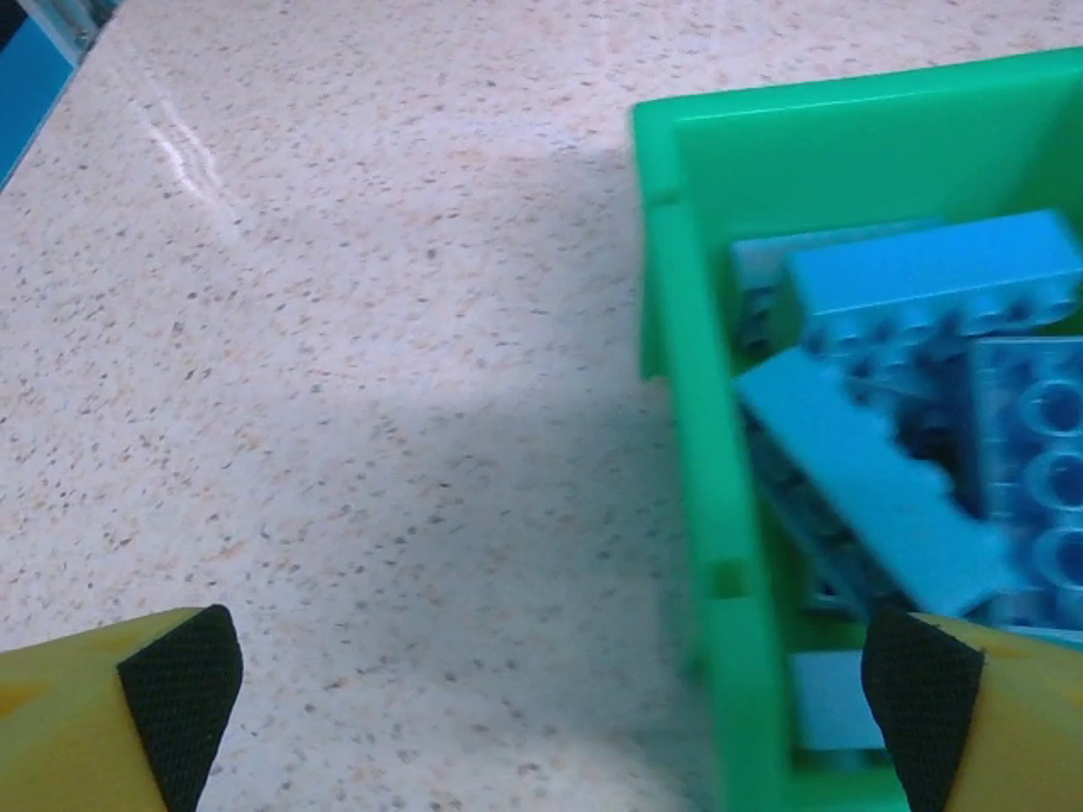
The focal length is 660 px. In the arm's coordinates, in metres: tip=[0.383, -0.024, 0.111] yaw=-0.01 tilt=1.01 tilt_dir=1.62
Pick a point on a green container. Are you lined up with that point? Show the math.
Green container: at (978, 139)
Spot straight below the gripper: (584, 716)
Gap right in the image ~ 0.109 m
Gap up in the image ~ 0.128 m
Image right, in the arm's axes = (cos(yaw), sin(yaw)) = (cos(-0.01), sin(-0.01)) = (1.000, -0.010)
Image up, in the arm's axes = (-sin(yaw), cos(yaw)) = (0.010, 1.000)
Move = gap right * image right + gap up * image up = 0.109 * (1.000, -0.010) + 0.128 * (0.010, 1.000) = (0.110, 0.127) m
Target = tip + move = (0.383, -0.024) + (0.110, 0.127) = (0.493, 0.103) m
Distance to move = sqrt(0.110**2 + 0.127**2) = 0.168 m
Lined up (within 0.02 m)? 0.168 >= 0.02, so no
